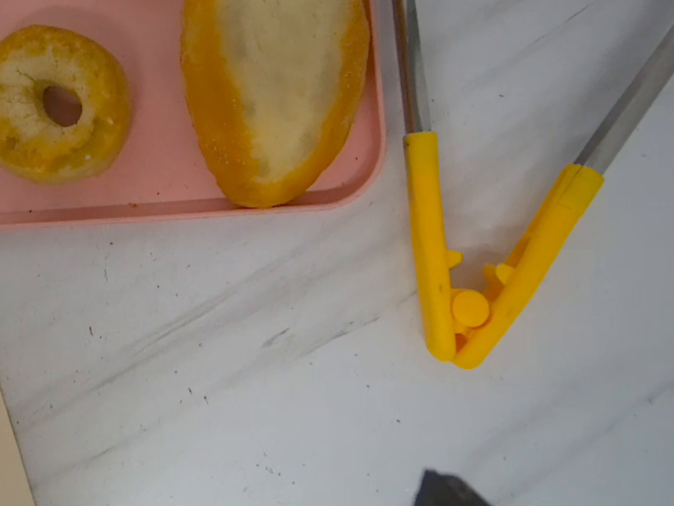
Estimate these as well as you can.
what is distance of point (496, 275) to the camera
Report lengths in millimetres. 306 millimeters
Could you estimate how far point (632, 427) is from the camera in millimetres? 324 millimeters
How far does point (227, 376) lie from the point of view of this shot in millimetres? 309 millimeters
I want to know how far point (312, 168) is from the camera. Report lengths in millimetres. 285 millimeters
